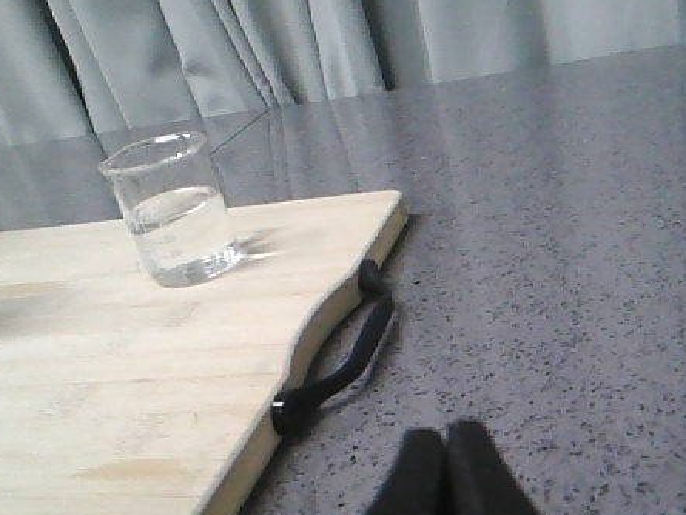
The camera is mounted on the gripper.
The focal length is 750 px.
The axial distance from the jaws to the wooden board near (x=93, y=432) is 12.4 centimetres.
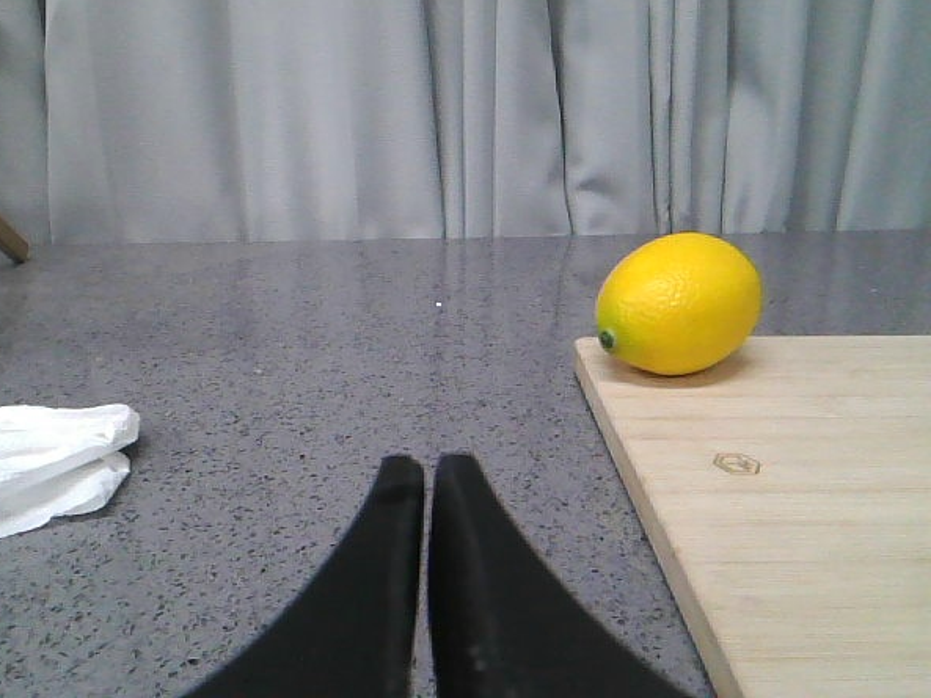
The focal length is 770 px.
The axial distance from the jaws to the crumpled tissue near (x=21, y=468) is 17.1 centimetres.
